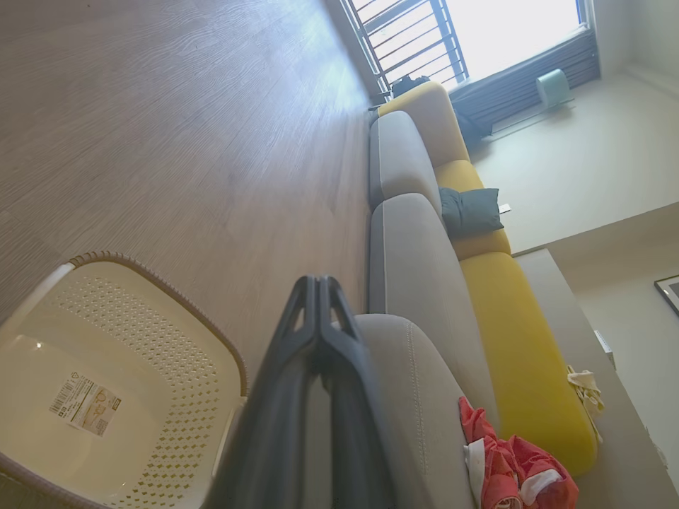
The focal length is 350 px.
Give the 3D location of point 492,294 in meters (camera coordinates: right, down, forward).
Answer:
(0.750, 0.196, 1.730)

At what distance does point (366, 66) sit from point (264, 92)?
2.381m

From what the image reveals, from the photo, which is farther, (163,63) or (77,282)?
(163,63)

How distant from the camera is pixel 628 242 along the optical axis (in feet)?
6.799

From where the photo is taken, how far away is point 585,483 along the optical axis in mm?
1273

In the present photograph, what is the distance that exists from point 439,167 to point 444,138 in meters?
0.221

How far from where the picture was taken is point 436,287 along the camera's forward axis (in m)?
1.269

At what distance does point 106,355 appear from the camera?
46.5 cm

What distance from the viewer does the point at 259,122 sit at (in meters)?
1.130

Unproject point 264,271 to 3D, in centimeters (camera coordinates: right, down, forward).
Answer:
(-19.4, 4.5, 89.1)

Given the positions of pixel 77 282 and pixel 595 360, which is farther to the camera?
pixel 595 360

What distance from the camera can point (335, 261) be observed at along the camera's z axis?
4.309 ft

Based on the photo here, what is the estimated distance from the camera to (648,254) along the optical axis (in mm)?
2016

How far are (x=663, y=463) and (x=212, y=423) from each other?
5.277 feet

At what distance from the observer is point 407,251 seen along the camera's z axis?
57.87 inches

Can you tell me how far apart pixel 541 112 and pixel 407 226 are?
2398 millimetres

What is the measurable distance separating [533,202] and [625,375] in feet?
3.903

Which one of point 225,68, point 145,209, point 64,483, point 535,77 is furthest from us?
point 535,77

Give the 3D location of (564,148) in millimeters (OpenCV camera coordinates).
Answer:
(1694, -800, 2612)

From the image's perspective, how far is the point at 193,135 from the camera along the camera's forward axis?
80.8 cm

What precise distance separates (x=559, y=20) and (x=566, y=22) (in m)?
0.063

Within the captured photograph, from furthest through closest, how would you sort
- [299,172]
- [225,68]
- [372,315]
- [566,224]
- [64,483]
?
1. [566,224]
2. [299,172]
3. [225,68]
4. [372,315]
5. [64,483]

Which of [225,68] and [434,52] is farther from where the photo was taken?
[434,52]
